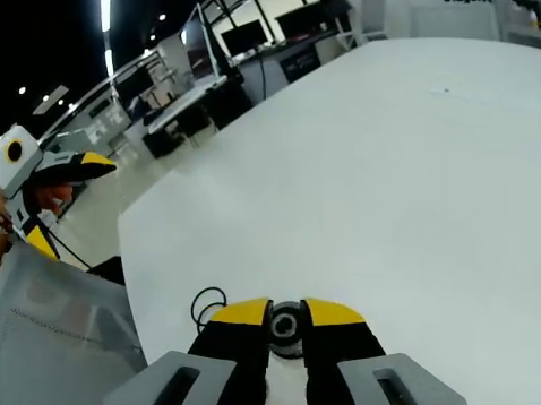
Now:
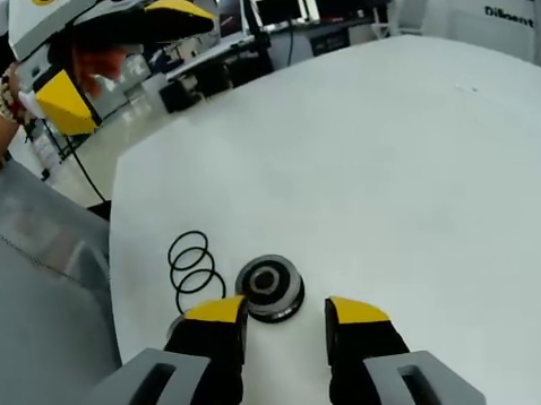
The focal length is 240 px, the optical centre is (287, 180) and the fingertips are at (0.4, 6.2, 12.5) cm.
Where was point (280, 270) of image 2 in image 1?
[296, 315]
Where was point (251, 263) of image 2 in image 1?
[270, 310]
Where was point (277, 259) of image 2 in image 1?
[294, 305]
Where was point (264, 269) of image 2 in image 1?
[283, 316]
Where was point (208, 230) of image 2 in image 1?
[223, 282]
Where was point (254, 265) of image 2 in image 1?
[274, 312]
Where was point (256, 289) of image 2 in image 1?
[277, 333]
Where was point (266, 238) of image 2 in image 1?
[276, 276]
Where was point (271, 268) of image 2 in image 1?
[288, 315]
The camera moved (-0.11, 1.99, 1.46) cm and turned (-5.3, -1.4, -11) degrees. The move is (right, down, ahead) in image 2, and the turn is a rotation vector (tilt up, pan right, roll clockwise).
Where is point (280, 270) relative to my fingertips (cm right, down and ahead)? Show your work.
Match in image 1: (296, 315)
Lens distortion: too large to triangulate
Depth by eye ~ 13.8 cm
Right of the camera ~ -0.4 cm
Down from the camera ~ 5.5 cm
Offset = (right, down, depth) - fingertips = (-0.4, 5.5, 13.8) - (0.4, 6.2, 12.5) = (-0.8, -0.7, 1.3) cm
Between the fingers? maybe
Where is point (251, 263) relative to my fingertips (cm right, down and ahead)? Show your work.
Match in image 1: (270, 310)
Lens distortion: too large to triangulate
Depth by eye ~ 15.0 cm
Right of the camera ~ -2.3 cm
Down from the camera ~ 5.4 cm
Offset = (right, down, depth) - fingertips = (-2.3, 5.4, 15.0) - (0.4, 6.2, 12.5) = (-2.7, -0.8, 2.5) cm
Between the fingers? no
